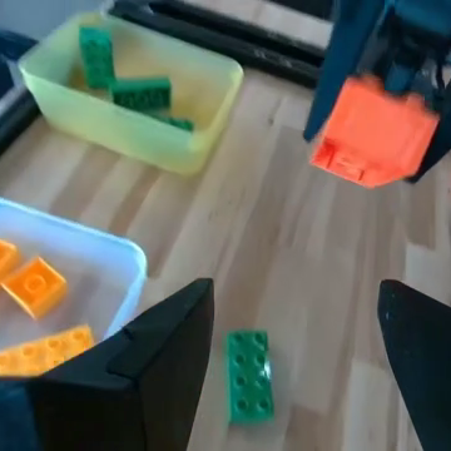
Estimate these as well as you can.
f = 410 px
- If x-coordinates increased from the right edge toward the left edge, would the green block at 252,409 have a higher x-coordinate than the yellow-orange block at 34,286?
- no
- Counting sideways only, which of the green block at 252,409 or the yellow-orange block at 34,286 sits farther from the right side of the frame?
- the yellow-orange block
